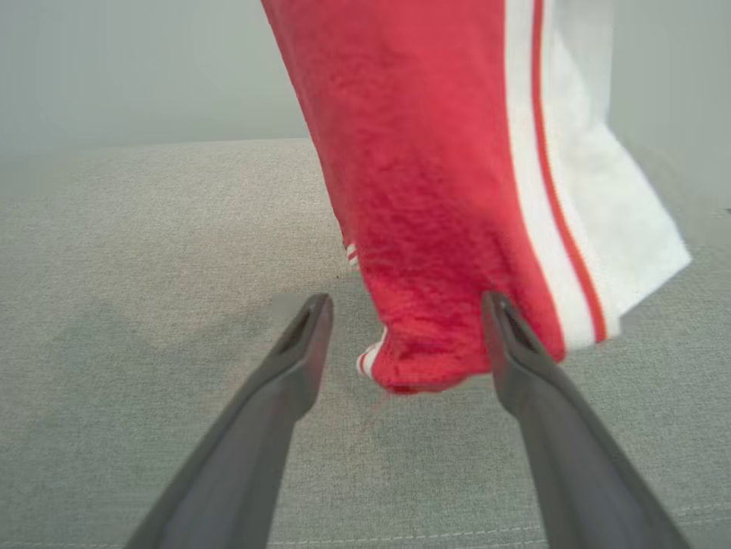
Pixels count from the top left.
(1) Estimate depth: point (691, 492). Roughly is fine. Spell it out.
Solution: Twenty centimetres.
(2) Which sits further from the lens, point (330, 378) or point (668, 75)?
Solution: Point (668, 75).
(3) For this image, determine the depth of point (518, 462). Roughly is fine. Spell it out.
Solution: Twenty-one centimetres.
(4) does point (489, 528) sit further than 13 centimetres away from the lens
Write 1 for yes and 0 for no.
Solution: 1
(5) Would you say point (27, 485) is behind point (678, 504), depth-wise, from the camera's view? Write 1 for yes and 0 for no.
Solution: 1
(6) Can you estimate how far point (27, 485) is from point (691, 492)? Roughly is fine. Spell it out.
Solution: Thirty-nine centimetres.
